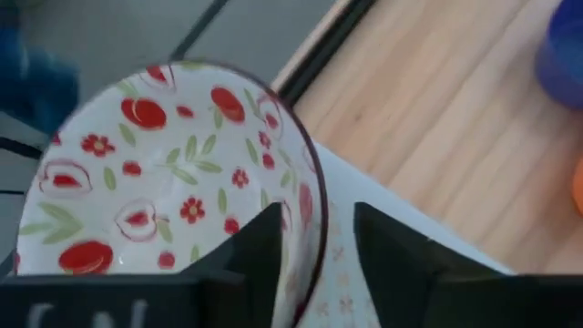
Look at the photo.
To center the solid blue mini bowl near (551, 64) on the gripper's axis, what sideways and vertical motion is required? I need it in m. The gripper should go 0.213 metres right and 0.053 metres up.
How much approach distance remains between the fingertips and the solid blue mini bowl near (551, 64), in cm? 17.3 centimetres in the pointing direction.
